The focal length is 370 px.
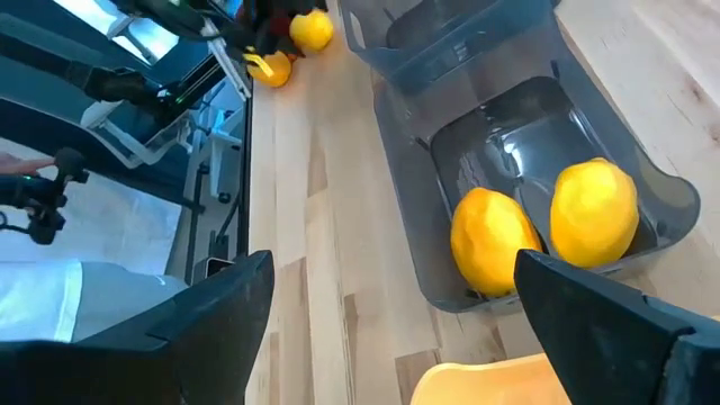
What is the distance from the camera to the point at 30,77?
1.515m

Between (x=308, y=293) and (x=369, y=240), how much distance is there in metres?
0.086

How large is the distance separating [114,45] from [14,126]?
1.998 ft

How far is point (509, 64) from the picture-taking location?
328 millimetres

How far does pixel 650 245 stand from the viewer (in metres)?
0.217

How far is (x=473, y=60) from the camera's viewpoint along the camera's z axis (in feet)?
1.043

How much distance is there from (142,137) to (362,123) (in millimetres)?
1672

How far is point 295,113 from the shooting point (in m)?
0.501

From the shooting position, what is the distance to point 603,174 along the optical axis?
0.211 meters

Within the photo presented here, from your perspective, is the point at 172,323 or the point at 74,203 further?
the point at 74,203

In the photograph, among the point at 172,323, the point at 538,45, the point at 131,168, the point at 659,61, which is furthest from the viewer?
the point at 131,168

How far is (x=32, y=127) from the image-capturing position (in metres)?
1.589

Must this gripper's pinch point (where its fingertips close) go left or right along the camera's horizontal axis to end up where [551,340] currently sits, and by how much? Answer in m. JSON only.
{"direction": "right", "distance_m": 0.035}

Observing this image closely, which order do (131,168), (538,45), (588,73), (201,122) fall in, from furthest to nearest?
(201,122), (131,168), (538,45), (588,73)

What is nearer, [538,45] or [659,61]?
[659,61]

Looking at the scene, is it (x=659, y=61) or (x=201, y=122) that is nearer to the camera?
(x=659, y=61)

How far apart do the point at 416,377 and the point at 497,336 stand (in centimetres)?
7.1

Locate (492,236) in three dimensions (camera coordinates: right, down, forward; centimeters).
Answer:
(7.8, 2.1, 22.9)

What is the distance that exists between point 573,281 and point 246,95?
1.958ft

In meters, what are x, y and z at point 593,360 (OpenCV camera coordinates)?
(0.047, 0.033, 0.076)

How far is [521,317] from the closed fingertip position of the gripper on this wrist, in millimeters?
184

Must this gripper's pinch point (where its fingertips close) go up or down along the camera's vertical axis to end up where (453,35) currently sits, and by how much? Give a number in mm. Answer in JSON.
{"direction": "up", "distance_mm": 150}

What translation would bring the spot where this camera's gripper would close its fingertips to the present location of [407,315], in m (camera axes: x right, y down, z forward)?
(0.023, 0.074, 0.194)

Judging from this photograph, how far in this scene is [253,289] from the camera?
0.091 meters

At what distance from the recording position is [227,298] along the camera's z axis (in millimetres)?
78

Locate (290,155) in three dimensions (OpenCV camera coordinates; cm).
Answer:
(-9.9, -6.2, 47.2)

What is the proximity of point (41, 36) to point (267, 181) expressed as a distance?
1898 millimetres
